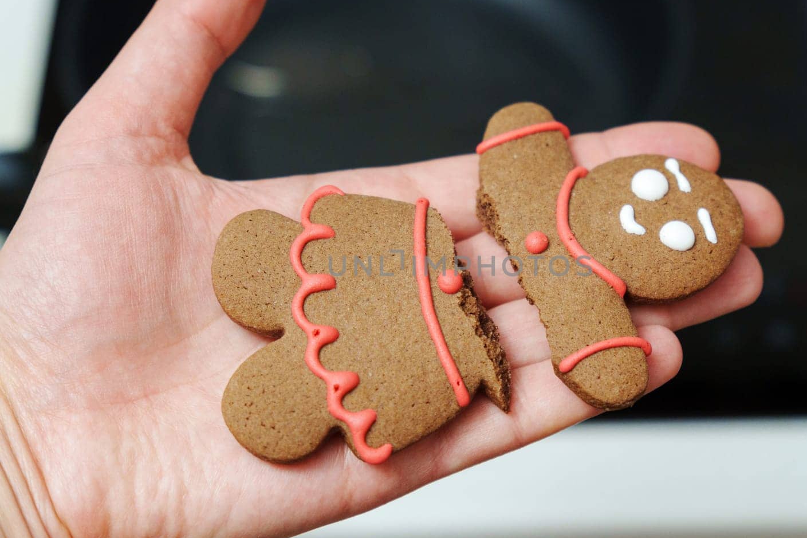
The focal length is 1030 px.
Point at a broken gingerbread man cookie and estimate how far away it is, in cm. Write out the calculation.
Location: (598, 243)
Endpoints: (511, 105), (645, 386)
Size in the image = √((645 - 511)² + (386 - 105)²) = 311 px
Real size ≈ 6.9 cm
Distance = focal length · real size / size in the image = 1030 · 6.9 / 311 = 22.9 cm
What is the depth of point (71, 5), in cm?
29.4
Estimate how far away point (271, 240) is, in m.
0.224
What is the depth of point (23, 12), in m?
0.291
